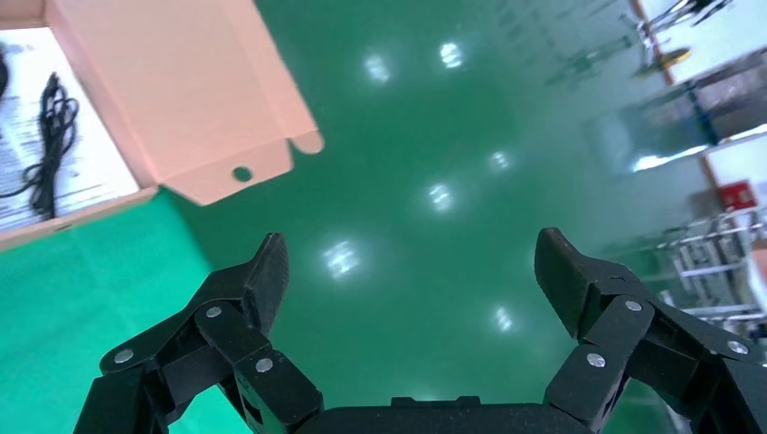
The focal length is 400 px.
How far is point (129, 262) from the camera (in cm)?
44.4
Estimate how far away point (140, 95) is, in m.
0.441
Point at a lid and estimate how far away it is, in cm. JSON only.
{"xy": [181, 90], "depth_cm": 46.9}
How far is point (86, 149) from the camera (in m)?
0.443
